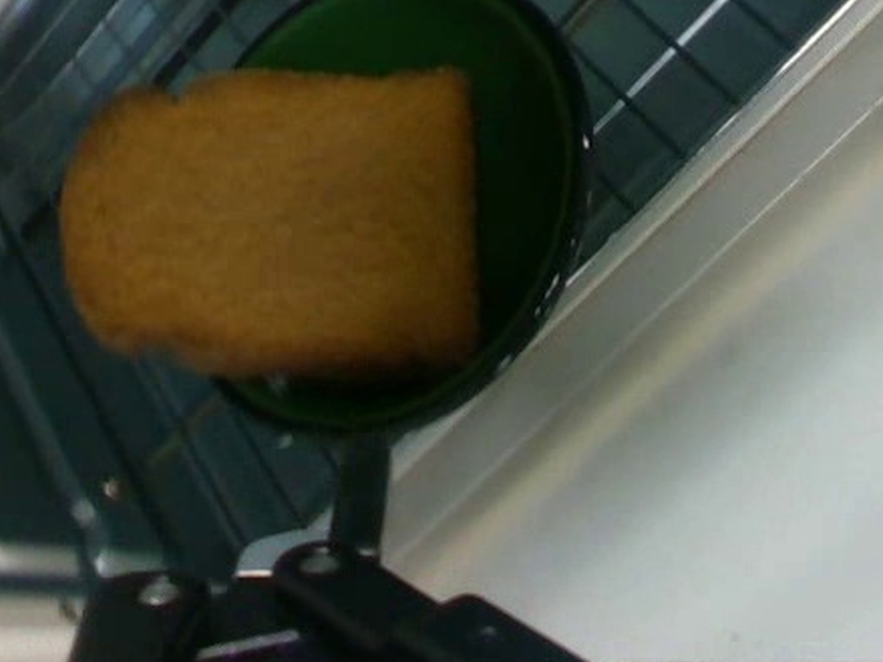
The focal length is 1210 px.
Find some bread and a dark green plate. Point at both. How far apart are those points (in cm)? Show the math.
Bread: at (262, 224), depth ≈ 39.2 cm
Dark green plate: at (409, 15), depth ≈ 40.1 cm
Gap across the image ≈ 8.4 cm
Depth gap = 40.1 − 39.2 = 0.9 cm
Total distance = √(gap across the image² + depth gap²) = √(8.4² + 0.9²) = 8.4 cm
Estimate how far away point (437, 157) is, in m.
0.403
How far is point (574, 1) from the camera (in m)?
0.459
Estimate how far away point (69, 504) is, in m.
0.429
